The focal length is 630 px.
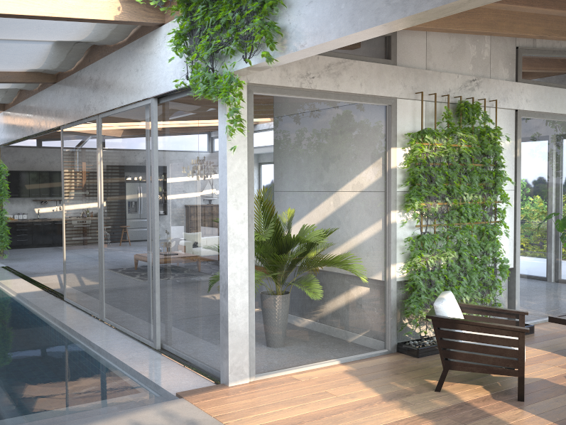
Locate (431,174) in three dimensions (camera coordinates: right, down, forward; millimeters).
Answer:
(1555, -398, 6661)

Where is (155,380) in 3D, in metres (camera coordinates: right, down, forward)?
(-1.17, 1.54, 5.75)

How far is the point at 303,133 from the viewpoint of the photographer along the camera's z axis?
19.5ft

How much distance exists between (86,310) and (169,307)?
2658 mm

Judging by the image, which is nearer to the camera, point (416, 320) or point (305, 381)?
point (305, 381)

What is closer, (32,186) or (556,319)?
(556,319)

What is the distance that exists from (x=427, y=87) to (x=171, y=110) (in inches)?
107

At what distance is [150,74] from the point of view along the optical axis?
672cm

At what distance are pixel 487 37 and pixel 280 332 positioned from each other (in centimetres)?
421

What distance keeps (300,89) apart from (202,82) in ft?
3.10

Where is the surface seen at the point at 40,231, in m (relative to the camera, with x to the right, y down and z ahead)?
(-7.24, 0.56, 18.54)

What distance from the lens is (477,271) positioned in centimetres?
713

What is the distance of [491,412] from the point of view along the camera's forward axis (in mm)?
4885

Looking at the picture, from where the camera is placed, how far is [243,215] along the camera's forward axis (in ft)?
18.1

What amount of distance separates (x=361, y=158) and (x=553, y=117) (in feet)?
10.6

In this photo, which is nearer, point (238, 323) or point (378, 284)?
point (238, 323)

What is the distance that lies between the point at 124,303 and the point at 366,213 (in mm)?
3205

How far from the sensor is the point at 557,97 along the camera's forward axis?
8.09 meters

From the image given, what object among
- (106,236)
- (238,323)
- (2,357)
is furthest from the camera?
(106,236)

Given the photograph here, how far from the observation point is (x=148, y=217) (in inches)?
272

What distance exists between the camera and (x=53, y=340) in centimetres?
748

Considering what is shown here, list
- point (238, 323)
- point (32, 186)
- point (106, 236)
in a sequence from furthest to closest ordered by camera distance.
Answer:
point (32, 186) > point (106, 236) > point (238, 323)

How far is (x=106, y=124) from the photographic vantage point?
7.98m
